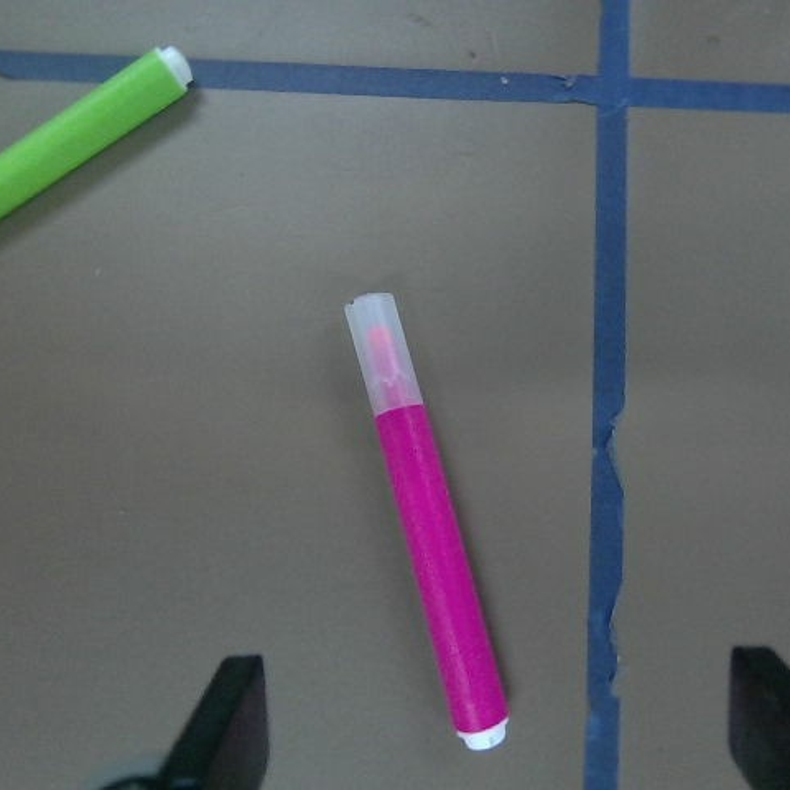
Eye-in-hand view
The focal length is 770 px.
Set the gripper width for the pen at [438, 560]: how wide is it?
Answer: 15 millimetres.
Can u tell how long the pen at [438, 560] is
A. 135 millimetres B. 65 millimetres
Answer: A
Camera-to-pen at [438, 560] range?
A. 113 millimetres B. 423 millimetres C. 219 millimetres
Answer: C
